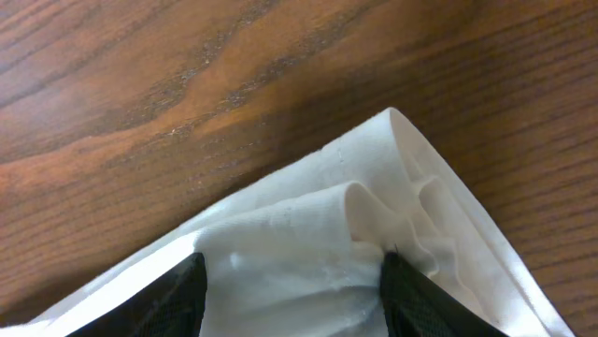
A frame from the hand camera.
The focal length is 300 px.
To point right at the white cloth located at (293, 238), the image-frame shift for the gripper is up.
